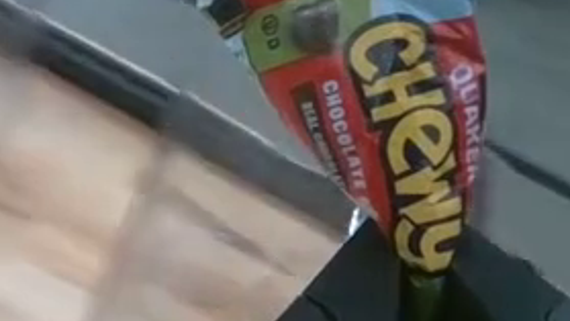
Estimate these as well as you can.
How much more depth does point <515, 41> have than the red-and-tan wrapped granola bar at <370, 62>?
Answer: 2.310 metres.
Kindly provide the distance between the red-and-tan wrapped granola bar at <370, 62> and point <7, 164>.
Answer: 0.340 metres.
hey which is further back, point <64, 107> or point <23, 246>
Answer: Point <64, 107>.
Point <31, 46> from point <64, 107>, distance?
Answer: 0.054 metres.
